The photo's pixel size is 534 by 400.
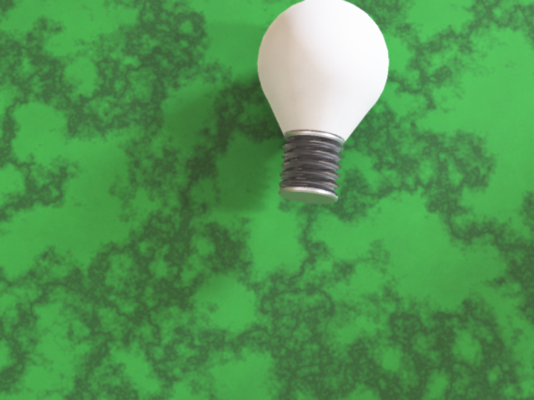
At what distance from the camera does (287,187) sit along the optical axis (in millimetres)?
365

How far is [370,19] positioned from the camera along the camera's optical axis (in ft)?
1.22

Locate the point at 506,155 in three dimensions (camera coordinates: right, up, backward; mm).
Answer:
(109, 20, -405)

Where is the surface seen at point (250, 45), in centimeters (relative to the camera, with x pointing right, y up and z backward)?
(-0.8, 7.2, -41.5)

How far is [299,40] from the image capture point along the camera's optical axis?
0.36 meters

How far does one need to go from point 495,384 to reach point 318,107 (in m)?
0.14

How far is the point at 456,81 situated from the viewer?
1.350 feet

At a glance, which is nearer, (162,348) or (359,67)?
(359,67)

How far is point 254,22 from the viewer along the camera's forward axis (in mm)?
417

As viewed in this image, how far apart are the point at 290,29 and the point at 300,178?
0.06 metres

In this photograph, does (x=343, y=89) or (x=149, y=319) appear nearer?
(x=343, y=89)

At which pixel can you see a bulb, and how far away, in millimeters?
(319, 89), 359 millimeters

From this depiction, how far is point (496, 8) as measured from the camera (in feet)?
1.37

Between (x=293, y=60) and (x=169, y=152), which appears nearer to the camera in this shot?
(x=293, y=60)

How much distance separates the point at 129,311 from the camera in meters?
0.39

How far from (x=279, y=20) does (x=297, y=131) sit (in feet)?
0.15

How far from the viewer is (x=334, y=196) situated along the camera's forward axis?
0.37 m

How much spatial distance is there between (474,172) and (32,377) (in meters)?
0.21
